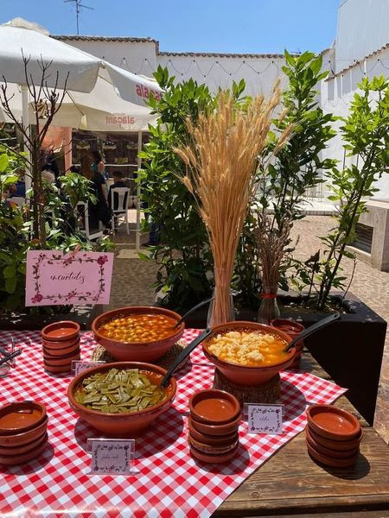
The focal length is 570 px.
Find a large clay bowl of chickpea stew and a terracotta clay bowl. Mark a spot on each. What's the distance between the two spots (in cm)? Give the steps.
Large clay bowl of chickpea stew: pixel (137, 332), depth ≈ 180.7 cm
Terracotta clay bowl: pixel (123, 420), depth ≈ 141.2 cm
Offset in the image plane ≈ 16.4 cm
Depth offset = 180.7 - 141.2 = 39.5 cm
Total distance = sqrt(offset in the image plane^2 + depth offset^2) = sqrt(16.4^2 + 39.5^2) = 42.8 cm
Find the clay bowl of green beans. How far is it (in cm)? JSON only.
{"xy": [121, 397], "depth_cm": 149.0}
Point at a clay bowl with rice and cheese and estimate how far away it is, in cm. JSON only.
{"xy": [248, 351], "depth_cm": 168.1}
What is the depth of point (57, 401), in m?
1.645
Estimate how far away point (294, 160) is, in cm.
263.8
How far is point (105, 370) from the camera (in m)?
1.627
